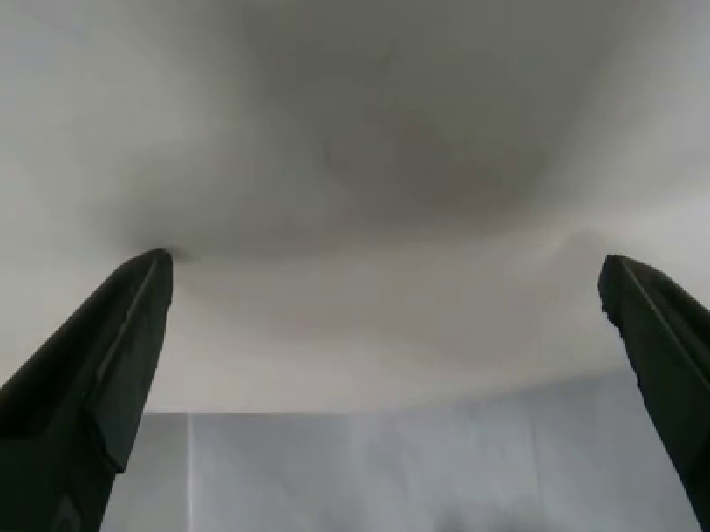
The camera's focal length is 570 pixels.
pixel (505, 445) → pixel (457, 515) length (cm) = 10.7
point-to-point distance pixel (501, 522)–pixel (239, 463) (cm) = 40.9
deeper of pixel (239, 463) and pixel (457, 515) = pixel (239, 463)
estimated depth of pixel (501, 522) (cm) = 66.8
